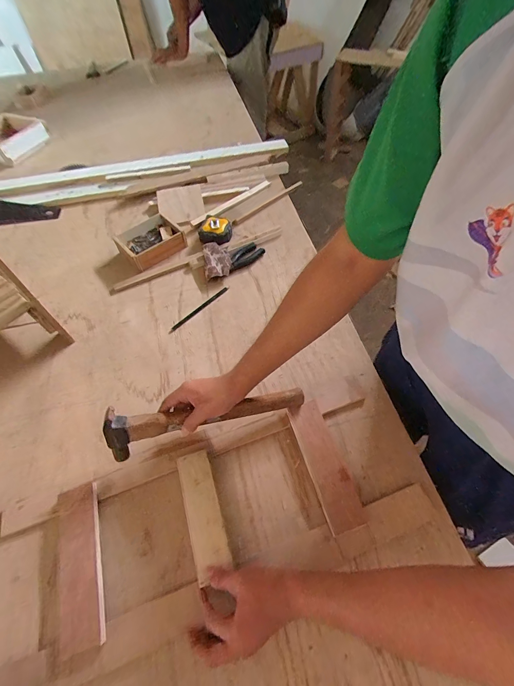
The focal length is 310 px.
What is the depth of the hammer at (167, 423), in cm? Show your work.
Opposite edges: (102, 425), (303, 404)
Actual span across the view ≈ 31.9 cm
Span in the image = sqrt((303 - 102)^2 + (425 - 404)^2) = 202 px
Distance = focal length * actual span / span in the image = 310 * 31.9 / 202 = 49.0 cm
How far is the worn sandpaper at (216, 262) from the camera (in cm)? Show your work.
Opposite edges: (213, 242), (213, 280)
Actual span across the view ≈ 8.6 cm
Span in the image = 280 - 242 = 38 px
Distance = focal length * actual span / span in the image = 310 * 8.6 / 38 = 70.2 cm
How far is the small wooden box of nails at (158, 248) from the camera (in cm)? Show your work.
Opposite edges: (125, 256), (179, 227)
Actual span across the view ≈ 14.7 cm
Span in the image = sqrt((179 - 125)^2 + (256 - 227)^2) = 61 px
Distance = focal length * actual span / span in the image = 310 * 14.7 / 61 = 74.7 cm
